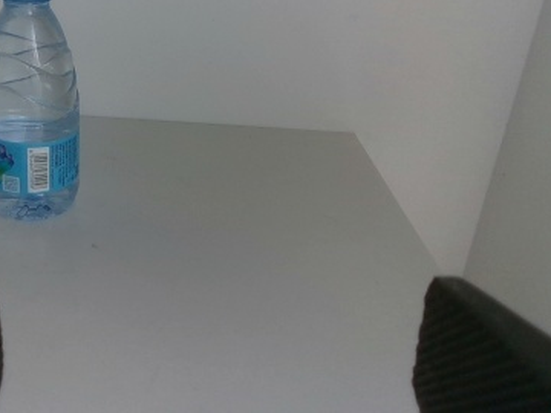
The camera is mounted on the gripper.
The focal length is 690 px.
- Is the gripper to the left of the bottle near column 29, row 94 in the image? True or false?
- false
- The bottle near column 29, row 94: how far in front of the fingers, along the direction the hand points (centimetres)?
- 34.0 cm
